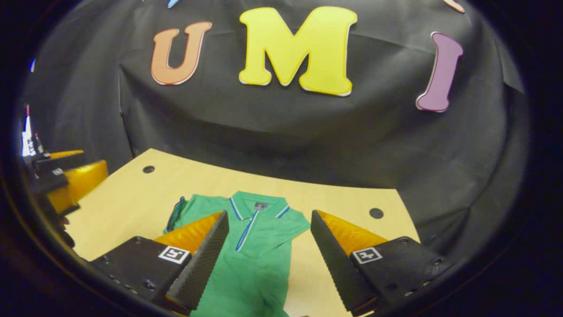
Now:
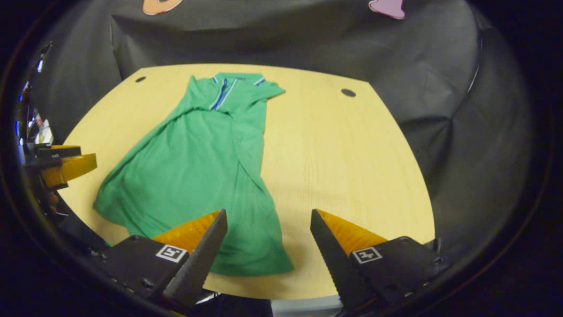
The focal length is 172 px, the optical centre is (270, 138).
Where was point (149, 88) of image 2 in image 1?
[158, 187]
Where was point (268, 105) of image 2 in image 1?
[293, 244]
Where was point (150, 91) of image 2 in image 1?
[159, 197]
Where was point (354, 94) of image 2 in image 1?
[381, 214]
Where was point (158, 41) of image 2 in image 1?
[170, 120]
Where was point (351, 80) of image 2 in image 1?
[380, 192]
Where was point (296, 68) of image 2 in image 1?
[323, 178]
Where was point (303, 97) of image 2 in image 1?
hidden
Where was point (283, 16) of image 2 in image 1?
[315, 121]
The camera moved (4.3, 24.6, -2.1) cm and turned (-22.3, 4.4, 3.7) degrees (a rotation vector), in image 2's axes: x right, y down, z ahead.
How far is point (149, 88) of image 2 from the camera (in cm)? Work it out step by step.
In image 1: (158, 187)
Lens distortion: too large to triangulate
Depth ≈ 48.5 cm
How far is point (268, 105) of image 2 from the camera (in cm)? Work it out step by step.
In image 1: (293, 244)
Lens distortion: too large to triangulate
Depth ≈ 43.8 cm
